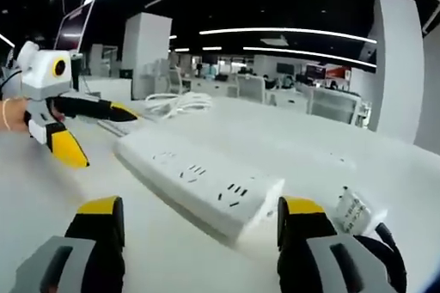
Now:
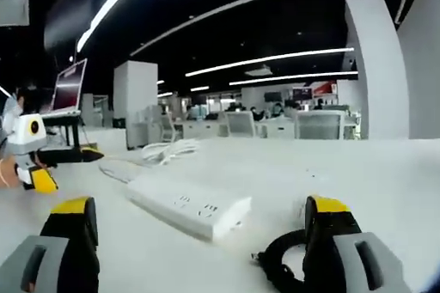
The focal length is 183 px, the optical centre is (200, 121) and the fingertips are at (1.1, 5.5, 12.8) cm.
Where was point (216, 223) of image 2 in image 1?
[250, 219]
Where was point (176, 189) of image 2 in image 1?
[184, 154]
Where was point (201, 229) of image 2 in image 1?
[220, 221]
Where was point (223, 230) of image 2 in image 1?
[252, 224]
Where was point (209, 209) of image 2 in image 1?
[234, 192]
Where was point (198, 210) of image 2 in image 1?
[219, 192]
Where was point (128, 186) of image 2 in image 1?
[122, 140]
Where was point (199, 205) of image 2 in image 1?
[220, 184]
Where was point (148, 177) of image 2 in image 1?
[149, 133]
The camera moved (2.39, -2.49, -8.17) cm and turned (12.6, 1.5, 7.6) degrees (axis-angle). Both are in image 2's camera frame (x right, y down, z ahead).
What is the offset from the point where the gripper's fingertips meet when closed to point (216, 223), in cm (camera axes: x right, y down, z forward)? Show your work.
Same point in image 1: (250, 219)
Lens distortion: too large to triangulate
Depth ≈ 18.3 cm
Right of the camera ≈ 1.8 cm
Down from the camera ≈ 11.6 cm
Offset = (right, down, depth) − fingertips = (1.8, 11.6, 18.3) − (1.1, 5.5, 12.8) = (0.7, 6.1, 5.5) cm
If I closed now, would that point be between the fingertips? no
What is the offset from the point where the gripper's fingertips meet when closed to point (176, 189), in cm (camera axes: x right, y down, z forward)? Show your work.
Same point in image 1: (184, 154)
Lens distortion: too large to triangulate
Depth ≈ 27.5 cm
Right of the camera ≈ -3.8 cm
Down from the camera ≈ 10.8 cm
Offset = (right, down, depth) − fingertips = (-3.8, 10.8, 27.5) − (1.1, 5.5, 12.8) = (-4.9, 5.3, 14.7) cm
If I closed now, would that point be between the fingertips? no
